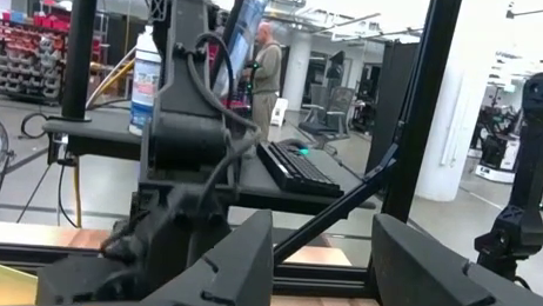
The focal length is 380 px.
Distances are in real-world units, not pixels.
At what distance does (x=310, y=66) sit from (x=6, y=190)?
3.494 m

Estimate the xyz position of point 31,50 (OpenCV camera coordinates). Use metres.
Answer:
(-2.851, -1.221, 4.684)

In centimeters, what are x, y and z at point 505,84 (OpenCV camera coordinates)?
(301.8, -88.6, 472.7)

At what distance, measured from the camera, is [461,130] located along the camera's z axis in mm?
3860

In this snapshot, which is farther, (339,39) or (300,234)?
(339,39)

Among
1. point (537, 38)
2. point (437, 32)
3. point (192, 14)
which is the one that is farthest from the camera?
point (537, 38)

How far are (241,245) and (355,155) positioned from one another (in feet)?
13.096

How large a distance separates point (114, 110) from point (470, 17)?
3.721 m

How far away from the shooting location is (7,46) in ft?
15.154

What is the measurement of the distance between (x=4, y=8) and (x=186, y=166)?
5.433m

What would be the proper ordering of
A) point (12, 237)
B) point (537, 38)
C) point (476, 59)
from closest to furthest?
point (12, 237)
point (476, 59)
point (537, 38)

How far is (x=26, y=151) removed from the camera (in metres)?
3.537

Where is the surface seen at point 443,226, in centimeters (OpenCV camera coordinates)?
(161.3, 68.7, 345.3)

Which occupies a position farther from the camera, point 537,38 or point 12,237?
point 537,38

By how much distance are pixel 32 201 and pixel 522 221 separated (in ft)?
9.513

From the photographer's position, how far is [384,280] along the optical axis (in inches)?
3.64

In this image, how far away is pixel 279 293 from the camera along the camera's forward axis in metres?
0.592

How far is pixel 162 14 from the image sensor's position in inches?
18.24

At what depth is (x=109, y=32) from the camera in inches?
172.61

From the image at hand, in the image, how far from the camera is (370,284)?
0.618 metres

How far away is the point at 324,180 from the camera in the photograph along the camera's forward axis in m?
0.922

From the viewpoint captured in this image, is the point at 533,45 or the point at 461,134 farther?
the point at 533,45

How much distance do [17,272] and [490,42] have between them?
4257mm
